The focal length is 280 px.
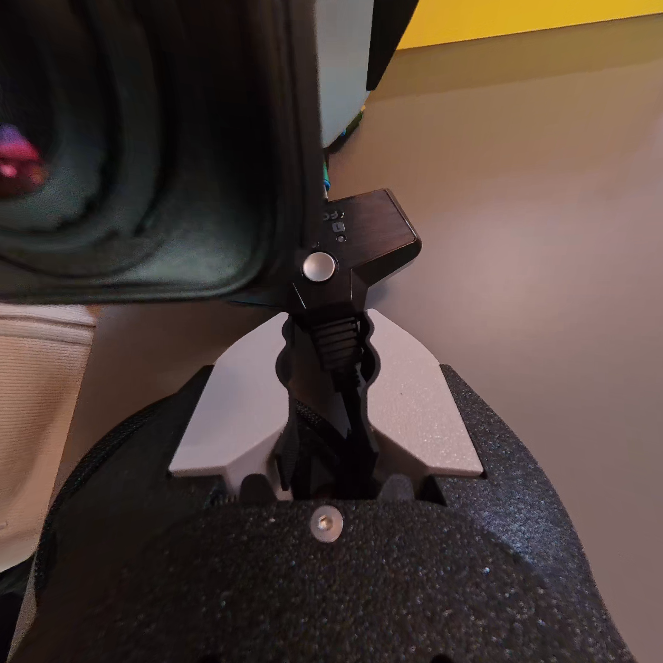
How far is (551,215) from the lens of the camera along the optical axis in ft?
0.547

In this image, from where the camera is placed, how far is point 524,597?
0.042 metres

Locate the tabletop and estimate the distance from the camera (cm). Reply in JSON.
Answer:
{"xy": [538, 233], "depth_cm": 16.4}

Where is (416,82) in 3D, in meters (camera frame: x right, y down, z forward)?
(0.061, -0.179, 0.200)

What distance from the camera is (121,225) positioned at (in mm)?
45

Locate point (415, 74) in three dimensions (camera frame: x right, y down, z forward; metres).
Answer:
(0.061, -0.187, 0.202)

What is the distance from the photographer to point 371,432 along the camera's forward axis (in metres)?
0.071

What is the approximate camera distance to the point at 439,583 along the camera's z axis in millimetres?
43

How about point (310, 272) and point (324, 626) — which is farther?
point (310, 272)

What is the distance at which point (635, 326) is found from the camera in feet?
0.482

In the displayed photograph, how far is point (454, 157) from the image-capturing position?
182 mm

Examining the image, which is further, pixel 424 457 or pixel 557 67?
pixel 557 67

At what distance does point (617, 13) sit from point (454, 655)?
0.363 m

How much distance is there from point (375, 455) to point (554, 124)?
24.3cm

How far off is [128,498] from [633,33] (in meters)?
0.382

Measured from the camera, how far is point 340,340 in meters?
0.124

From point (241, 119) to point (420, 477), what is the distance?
0.246ft

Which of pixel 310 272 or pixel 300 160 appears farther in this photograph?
pixel 310 272
